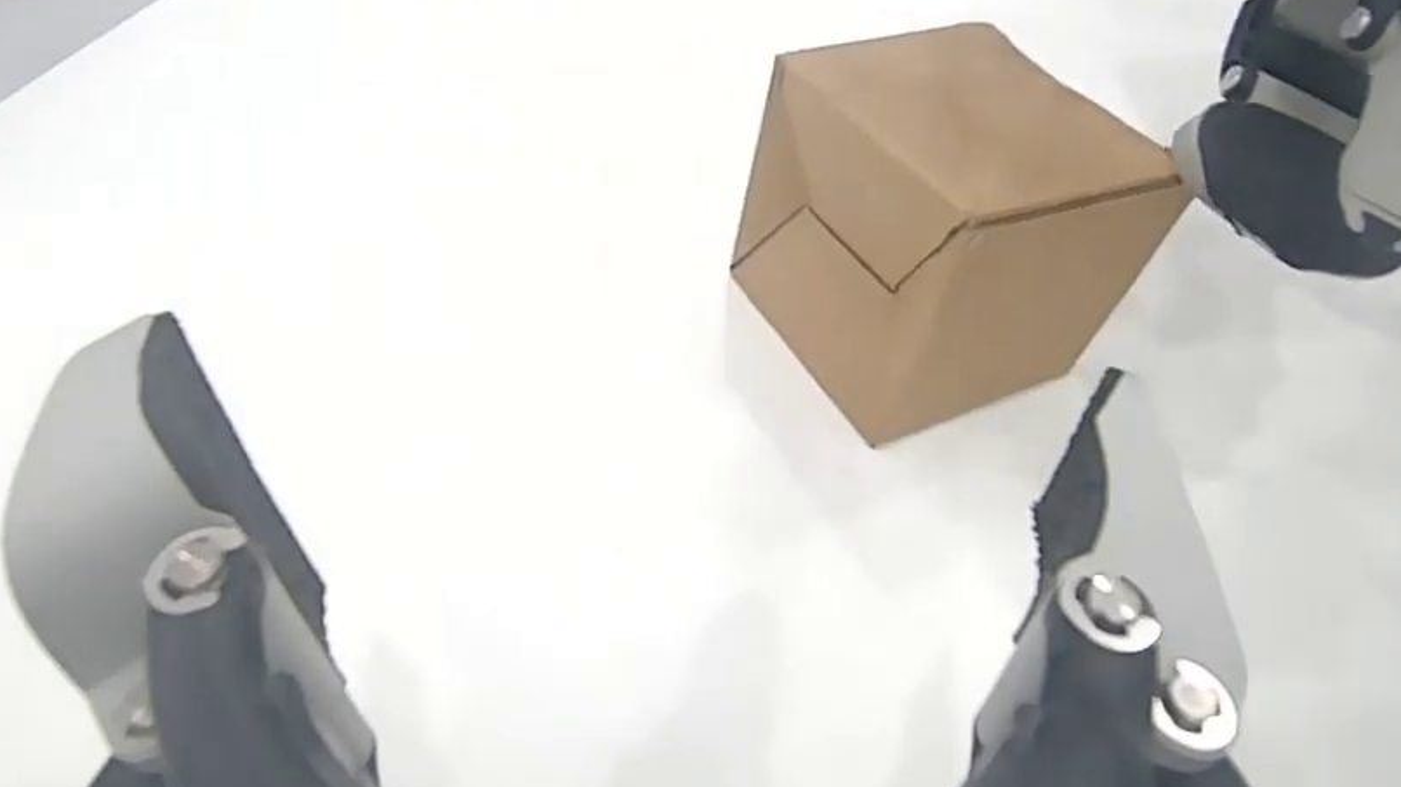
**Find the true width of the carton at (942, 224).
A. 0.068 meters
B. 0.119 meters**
B

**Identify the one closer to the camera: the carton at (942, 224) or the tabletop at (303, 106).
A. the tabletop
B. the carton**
B

